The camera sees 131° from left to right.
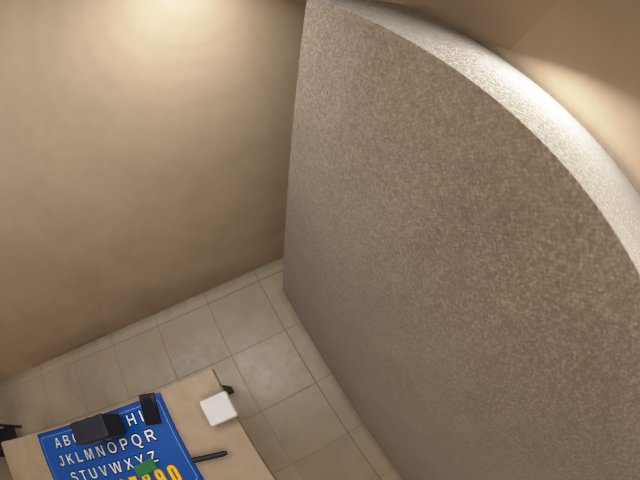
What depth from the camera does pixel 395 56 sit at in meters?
0.420

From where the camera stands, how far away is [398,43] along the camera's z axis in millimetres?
399

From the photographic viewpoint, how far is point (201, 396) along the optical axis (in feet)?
3.524

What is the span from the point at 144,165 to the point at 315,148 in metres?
0.691

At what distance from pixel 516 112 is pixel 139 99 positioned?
1014 millimetres

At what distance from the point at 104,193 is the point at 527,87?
1403mm

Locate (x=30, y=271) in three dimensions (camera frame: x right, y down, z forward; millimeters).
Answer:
(-1442, 157, 858)

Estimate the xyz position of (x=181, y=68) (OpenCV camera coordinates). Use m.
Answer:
(-0.454, -0.562, 0.723)

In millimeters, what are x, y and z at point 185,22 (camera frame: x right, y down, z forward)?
(-406, -656, 599)

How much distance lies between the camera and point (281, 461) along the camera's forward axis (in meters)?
1.488

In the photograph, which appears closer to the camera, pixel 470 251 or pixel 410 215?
pixel 470 251

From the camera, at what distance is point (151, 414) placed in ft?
3.153

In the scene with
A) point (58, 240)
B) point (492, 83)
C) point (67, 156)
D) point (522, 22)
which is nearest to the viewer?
point (492, 83)

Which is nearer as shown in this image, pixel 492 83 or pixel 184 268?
pixel 492 83

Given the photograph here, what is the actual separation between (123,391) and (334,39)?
7.891 ft

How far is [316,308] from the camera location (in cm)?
150.9

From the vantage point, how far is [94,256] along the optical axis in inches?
43.42

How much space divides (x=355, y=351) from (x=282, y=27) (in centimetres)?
136.9

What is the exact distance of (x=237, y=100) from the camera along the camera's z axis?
37.61 inches

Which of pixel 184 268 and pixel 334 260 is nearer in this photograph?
pixel 334 260

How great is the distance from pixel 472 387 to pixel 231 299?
1.838 m

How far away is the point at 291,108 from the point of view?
1.130 m

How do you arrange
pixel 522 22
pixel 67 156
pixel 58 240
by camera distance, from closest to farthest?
pixel 522 22 < pixel 67 156 < pixel 58 240
